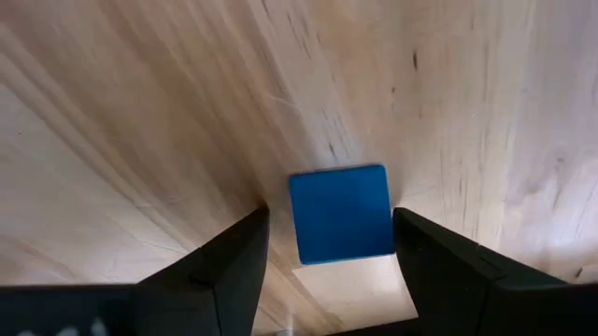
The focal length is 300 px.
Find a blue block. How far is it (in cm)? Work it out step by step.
Pixel: (339, 197)
Endpoints: (295, 220), (391, 208)
Apparent span = sqrt((391 - 295)^2 + (220 - 208)^2) = 97 px
Real span ≈ 3.1 cm
Depth = focal length * real span / apparent span = 300 * 3.1 / 97 = 9.6 cm
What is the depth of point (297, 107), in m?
0.086
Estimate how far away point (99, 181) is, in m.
0.097
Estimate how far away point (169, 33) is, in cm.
6.9
